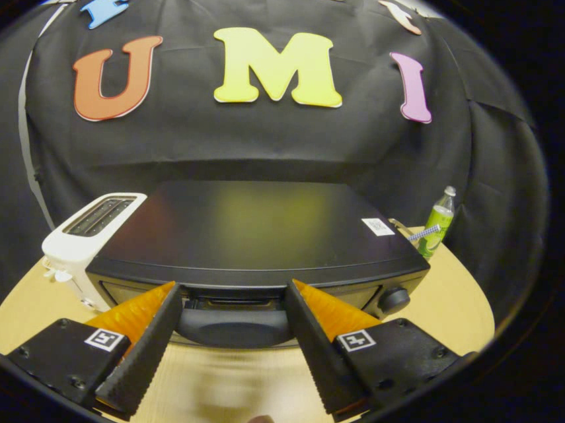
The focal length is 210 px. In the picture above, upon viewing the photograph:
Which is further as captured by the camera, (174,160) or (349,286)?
(174,160)

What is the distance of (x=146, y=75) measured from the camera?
1.181 feet

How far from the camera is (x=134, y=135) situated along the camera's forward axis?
424 millimetres

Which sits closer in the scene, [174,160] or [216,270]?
[216,270]

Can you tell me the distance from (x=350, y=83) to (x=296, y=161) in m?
0.334

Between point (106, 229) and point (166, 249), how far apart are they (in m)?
0.146

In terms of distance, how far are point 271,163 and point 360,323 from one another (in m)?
0.504

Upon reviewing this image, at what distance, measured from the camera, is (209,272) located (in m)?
0.142

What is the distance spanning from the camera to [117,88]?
347 millimetres

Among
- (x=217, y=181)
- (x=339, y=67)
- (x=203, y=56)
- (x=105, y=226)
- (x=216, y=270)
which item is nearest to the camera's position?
(x=216, y=270)

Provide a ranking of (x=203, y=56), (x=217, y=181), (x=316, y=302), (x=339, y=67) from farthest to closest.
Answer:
(x=339, y=67) > (x=203, y=56) > (x=217, y=181) > (x=316, y=302)

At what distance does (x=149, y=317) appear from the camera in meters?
0.082

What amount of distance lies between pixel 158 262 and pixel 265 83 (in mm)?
540

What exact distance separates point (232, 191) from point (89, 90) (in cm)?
59.9

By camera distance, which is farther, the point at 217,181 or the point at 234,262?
the point at 217,181

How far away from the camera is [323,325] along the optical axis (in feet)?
0.300

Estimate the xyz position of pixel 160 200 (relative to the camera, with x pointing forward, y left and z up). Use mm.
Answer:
(247, 158, 16)

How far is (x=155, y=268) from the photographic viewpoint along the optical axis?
0.134 m

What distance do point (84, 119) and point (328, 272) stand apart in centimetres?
71.8

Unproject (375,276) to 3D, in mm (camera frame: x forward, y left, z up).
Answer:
(154, -79, -59)

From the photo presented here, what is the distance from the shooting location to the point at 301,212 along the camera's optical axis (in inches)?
9.67

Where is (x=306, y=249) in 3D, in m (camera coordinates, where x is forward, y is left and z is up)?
(0.181, -0.021, -0.038)

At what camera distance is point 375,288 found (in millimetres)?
161
